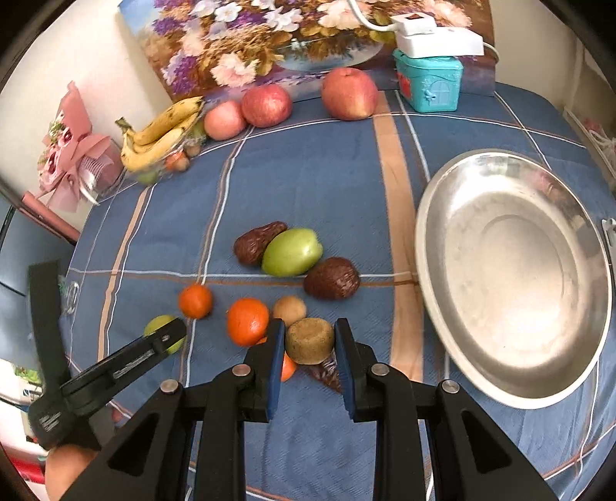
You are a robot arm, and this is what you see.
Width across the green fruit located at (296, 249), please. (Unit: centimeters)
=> 5.1 cm
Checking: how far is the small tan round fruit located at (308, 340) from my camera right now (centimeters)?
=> 10.0 cm
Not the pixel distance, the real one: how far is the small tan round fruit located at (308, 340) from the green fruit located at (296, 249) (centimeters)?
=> 9.2 cm
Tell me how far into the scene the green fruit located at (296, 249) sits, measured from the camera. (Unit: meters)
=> 0.180 m
